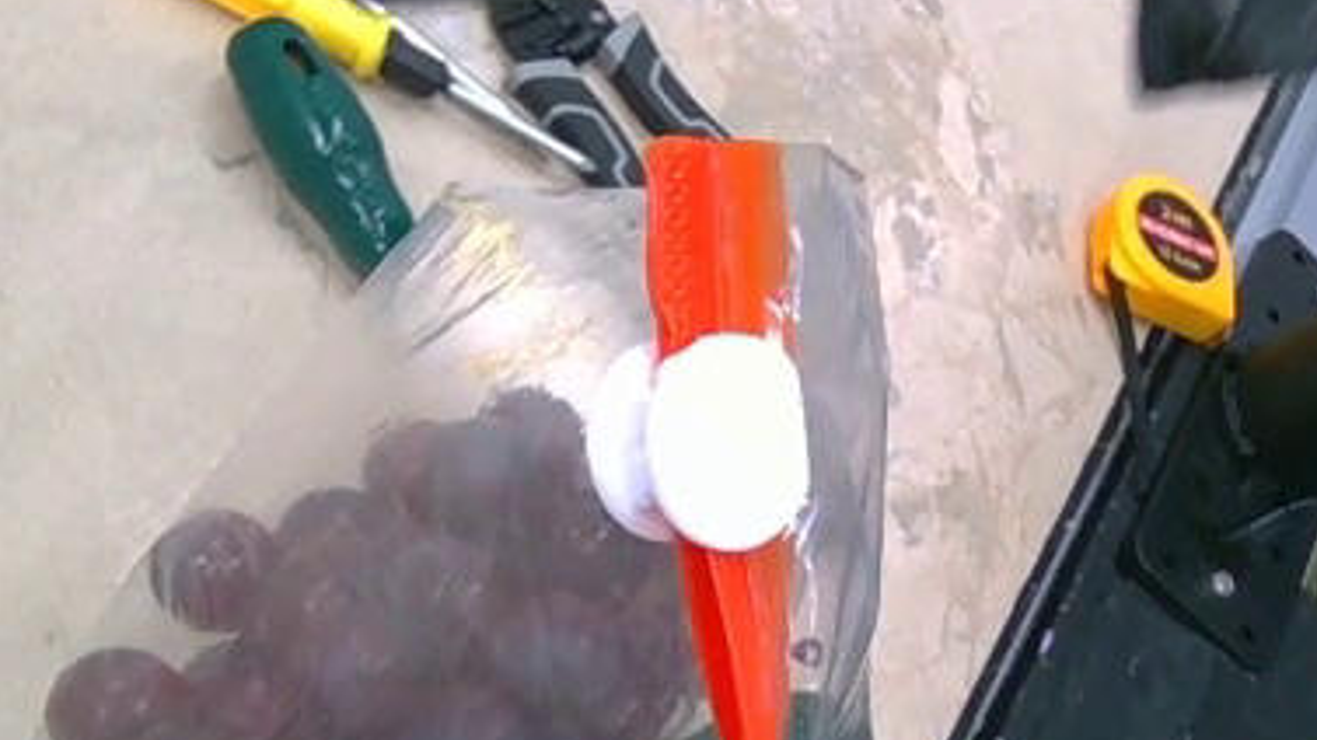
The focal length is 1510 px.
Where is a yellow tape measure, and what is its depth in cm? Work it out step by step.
Location: (1154, 235)
Opposite edges: (1092, 216), (1236, 288)
Span in the image = √((1236 - 1092)² + (288 - 216)²) = 161 px
Physical span ≈ 6.2 cm
Depth = focal length × physical span / span in the image = 1510 × 6.2 / 161 = 58.1 cm
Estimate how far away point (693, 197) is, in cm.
11.3
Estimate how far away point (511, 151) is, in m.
0.44
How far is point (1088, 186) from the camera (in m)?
0.58
